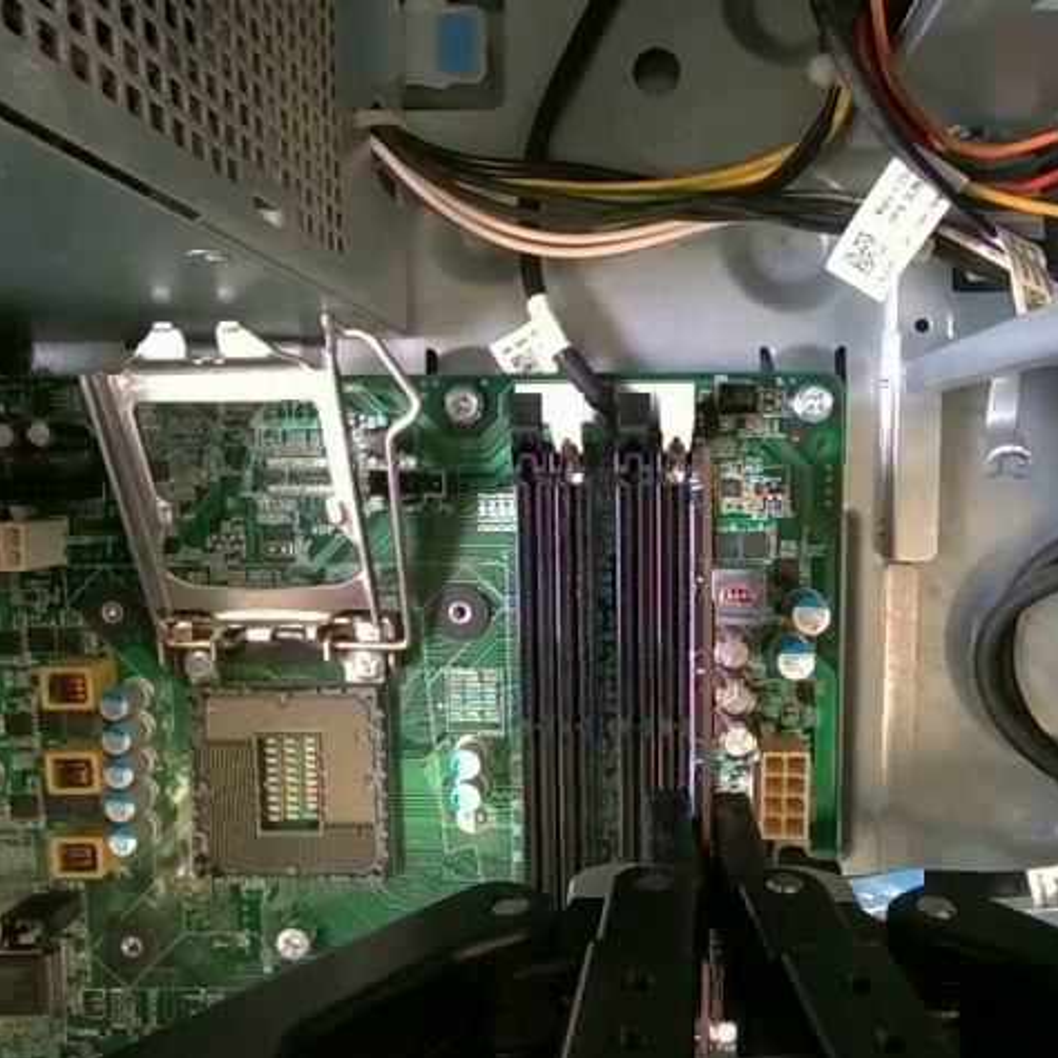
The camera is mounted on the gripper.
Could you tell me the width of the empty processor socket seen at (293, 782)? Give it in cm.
That'd be about 4.0 centimeters.
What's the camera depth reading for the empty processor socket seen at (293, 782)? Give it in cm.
The depth is 18.9 centimeters.
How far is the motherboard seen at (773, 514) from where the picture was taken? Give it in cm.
18.4 centimeters or so.
